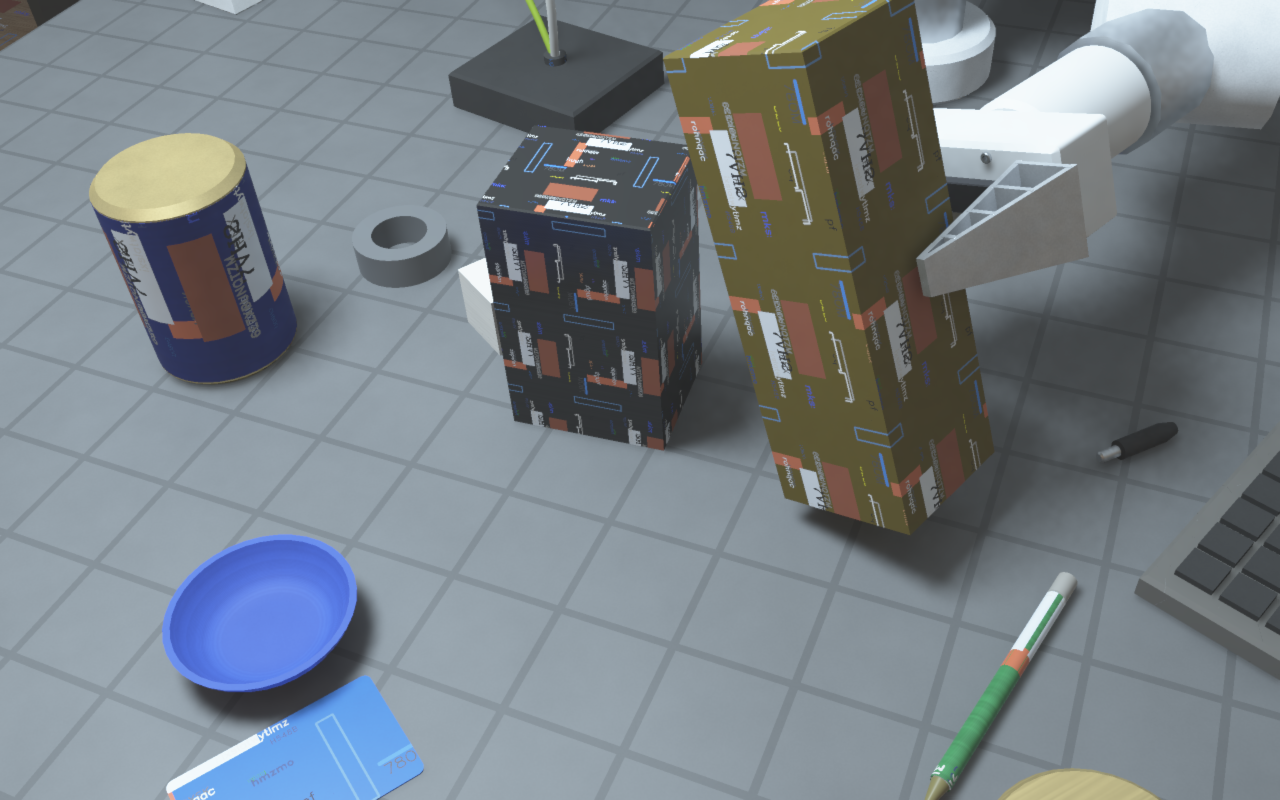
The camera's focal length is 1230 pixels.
Q1. How much length does the box seen at 596,282 have? (in inches) Round it.
A1. 6

Q2. need distance the pen seen at 1000,687 to the card seen at 313,755
(in inches) Round it.
A2. 11

Q3. gripper aperture needed for the box seen at 596,282? (in inches) Round it.
A3. 4

Q4. is the roll of tape thinner than 1.1 inches across
True or false?
A4. False.

Q5. How far away does the roll of tape sit from the point where this was shot? (in inches) Round it.
A5. 27

